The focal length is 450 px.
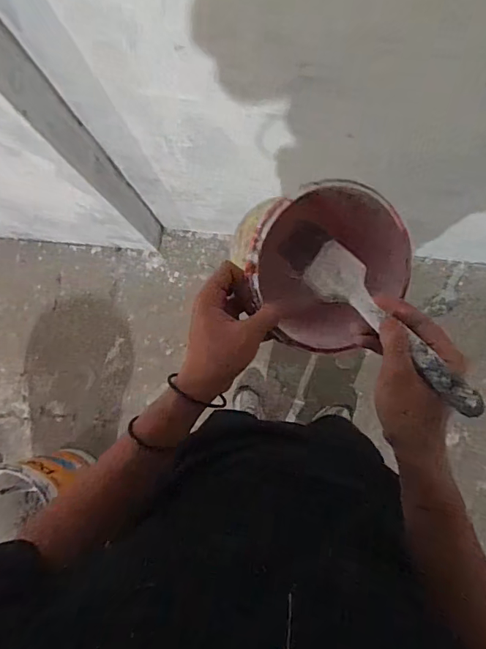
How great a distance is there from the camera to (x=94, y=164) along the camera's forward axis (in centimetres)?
100.7

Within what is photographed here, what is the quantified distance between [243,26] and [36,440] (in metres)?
1.554

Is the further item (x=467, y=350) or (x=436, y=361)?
(x=467, y=350)

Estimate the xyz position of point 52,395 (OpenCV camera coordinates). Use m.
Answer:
(-0.700, 0.260, 1.678)

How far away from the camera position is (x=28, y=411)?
1.687 m

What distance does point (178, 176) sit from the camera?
1127 millimetres

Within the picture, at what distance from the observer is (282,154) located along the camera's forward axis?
0.910m

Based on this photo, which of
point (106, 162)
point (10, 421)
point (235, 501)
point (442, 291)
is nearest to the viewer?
point (235, 501)

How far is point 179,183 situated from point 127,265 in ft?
1.769

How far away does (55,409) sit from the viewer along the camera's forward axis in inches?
65.95

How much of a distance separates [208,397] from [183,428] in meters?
0.042

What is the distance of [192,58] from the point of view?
2.236 feet

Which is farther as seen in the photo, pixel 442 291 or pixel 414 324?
pixel 442 291

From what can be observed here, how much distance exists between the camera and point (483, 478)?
1519 mm

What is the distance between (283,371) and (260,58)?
1.060m

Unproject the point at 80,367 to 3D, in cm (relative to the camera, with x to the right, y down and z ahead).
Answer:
(-59.3, 15.6, 166.4)

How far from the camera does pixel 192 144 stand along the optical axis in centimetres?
95.0

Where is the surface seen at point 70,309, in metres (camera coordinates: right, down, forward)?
(-0.621, -0.054, 1.649)

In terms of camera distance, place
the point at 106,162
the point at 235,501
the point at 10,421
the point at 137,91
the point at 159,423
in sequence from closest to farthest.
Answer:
the point at 159,423 → the point at 235,501 → the point at 137,91 → the point at 106,162 → the point at 10,421

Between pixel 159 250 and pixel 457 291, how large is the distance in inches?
41.10

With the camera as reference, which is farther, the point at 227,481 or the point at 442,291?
the point at 442,291

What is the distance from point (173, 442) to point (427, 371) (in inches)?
9.85

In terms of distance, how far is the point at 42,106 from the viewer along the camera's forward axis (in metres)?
0.779
